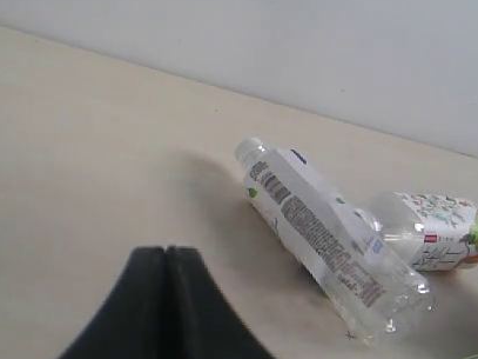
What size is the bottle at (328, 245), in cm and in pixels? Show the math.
Actual span ≈ 22.2 cm
Edges: (236, 151), (411, 330)
Span in the image = √((411 − 236)² + (330 − 151)²) = 250 px
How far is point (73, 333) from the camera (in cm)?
34.7
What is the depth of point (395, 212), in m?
0.526
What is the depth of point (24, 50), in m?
0.623
